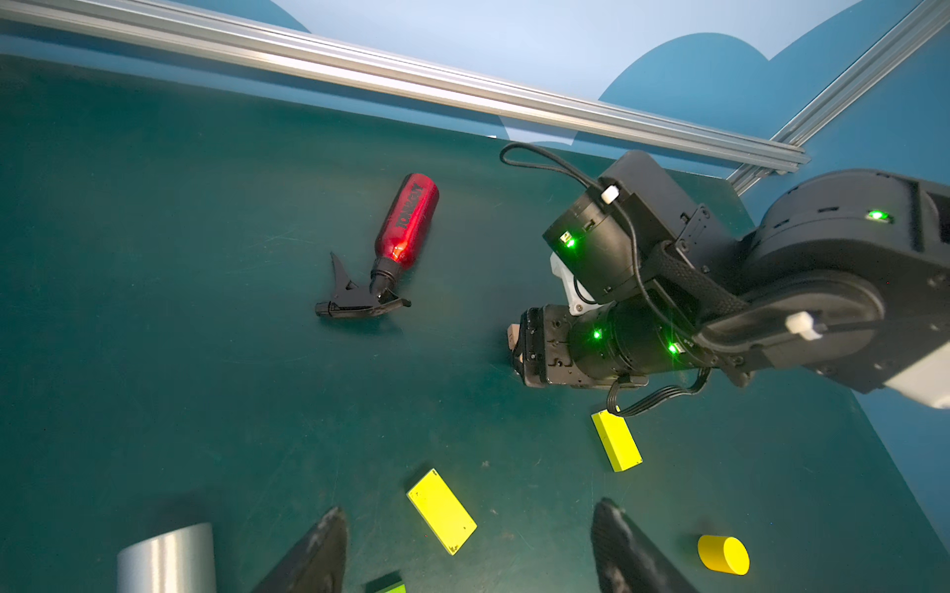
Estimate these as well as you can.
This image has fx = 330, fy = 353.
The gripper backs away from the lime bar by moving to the right.
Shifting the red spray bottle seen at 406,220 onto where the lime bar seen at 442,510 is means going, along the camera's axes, 45 mm right, 254 mm down and 74 mm back.
